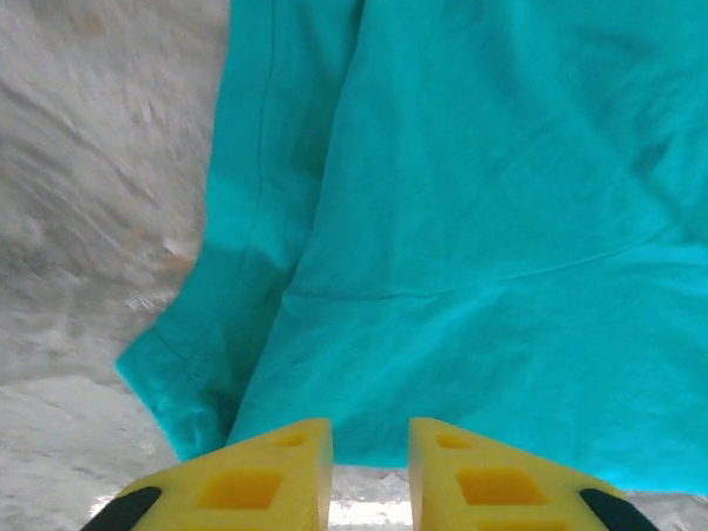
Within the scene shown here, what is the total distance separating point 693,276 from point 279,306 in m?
0.165

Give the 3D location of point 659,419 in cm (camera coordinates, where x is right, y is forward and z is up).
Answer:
(12.3, 18.1, -6.2)

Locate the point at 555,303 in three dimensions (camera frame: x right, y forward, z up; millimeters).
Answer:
(75, 171, -14)

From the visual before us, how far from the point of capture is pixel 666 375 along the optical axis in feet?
0.598

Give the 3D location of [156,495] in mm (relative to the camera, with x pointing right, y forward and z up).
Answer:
(-27, 62, -31)

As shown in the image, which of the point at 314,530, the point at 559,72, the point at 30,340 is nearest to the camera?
the point at 314,530

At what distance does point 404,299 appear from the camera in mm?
151

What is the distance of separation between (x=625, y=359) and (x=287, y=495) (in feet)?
0.541

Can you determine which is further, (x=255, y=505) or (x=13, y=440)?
(x=13, y=440)

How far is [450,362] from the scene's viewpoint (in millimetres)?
165

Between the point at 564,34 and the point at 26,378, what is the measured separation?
0.223 meters

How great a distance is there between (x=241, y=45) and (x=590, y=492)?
0.155m

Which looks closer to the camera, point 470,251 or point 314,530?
point 314,530

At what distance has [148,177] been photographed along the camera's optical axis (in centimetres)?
15.3

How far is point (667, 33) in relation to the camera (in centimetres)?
17.9

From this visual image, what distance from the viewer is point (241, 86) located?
0.507ft

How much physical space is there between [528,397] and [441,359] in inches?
1.45

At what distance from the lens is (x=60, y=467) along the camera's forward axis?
0.501ft

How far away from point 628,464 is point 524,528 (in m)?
0.155

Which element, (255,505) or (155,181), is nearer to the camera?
(255,505)

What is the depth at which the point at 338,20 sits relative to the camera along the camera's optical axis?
0.158 meters

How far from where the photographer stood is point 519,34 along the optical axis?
0.165 m

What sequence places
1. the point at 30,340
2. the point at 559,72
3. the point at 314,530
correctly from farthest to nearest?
the point at 559,72
the point at 30,340
the point at 314,530
